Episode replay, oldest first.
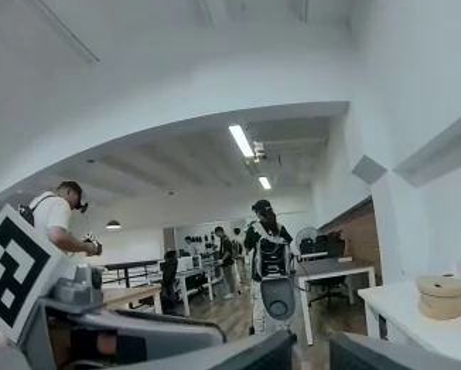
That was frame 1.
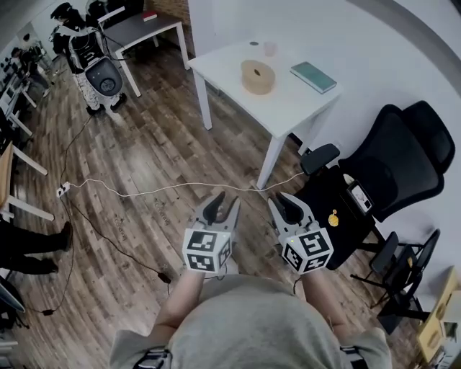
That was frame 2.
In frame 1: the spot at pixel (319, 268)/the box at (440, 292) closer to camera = The box at (440, 292)
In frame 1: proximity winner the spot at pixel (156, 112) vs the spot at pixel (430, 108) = The spot at pixel (430, 108)
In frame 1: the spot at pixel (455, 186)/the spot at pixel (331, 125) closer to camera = The spot at pixel (455, 186)
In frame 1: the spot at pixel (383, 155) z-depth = 124.4 cm
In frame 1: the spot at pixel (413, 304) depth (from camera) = 49.2 cm
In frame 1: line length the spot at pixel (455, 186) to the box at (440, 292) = 74.0 cm
